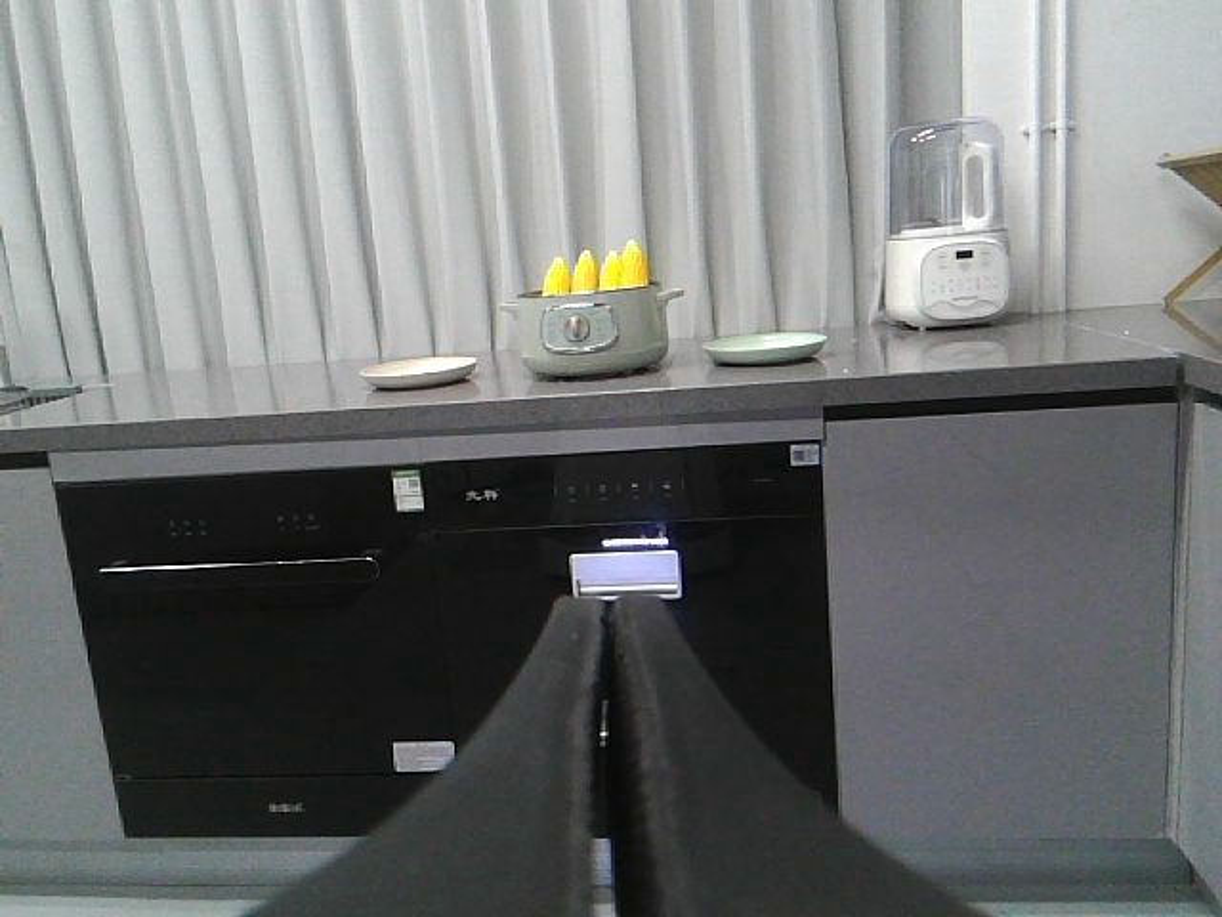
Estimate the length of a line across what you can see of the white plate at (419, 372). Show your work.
Actual size ≈ 17.4 cm
Edges: (365, 378), (474, 367)
Apparent size = √((474 − 365)² + (378 − 367)²) = 110 px
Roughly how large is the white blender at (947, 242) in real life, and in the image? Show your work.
Actual size ≈ 36.0 cm
Edges: (947, 121), (947, 325)
Apparent size = 325 − 121 = 204 px
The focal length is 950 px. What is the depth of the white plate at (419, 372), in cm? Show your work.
Depth = focal length × actual size ÷ apparent size = 950 × 17.4 ÷ 110 = 150.3 cm
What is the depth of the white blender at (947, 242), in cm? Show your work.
Depth = focal length × actual size ÷ apparent size = 950 × 36.0 ÷ 204 = 167.6 cm
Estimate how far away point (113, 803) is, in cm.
160.8
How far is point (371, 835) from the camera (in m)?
0.067
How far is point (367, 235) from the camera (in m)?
2.018
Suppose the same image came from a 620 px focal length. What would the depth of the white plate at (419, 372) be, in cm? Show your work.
Depth = focal length × actual size ÷ apparent size = 620 × 17.4 ÷ 110 = 98.1 cm
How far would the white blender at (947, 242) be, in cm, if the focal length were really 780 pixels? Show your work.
Depth = focal length × actual size ÷ apparent size = 780 × 36.0 ÷ 204 = 137.6 cm
